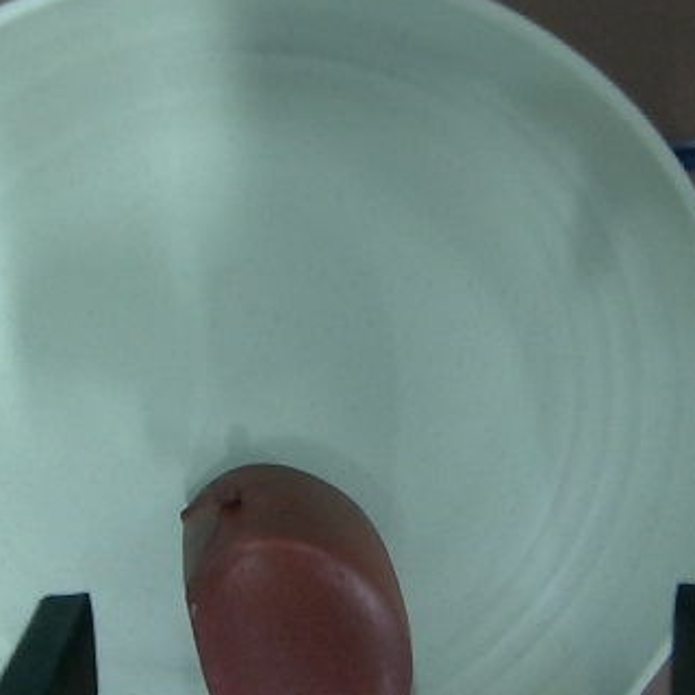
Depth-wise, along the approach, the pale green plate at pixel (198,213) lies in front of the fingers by 4.9 cm.
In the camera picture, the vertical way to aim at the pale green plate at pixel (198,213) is up.
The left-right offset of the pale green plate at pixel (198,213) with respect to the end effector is 3.3 cm left.
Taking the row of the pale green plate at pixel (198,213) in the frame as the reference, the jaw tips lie below it.
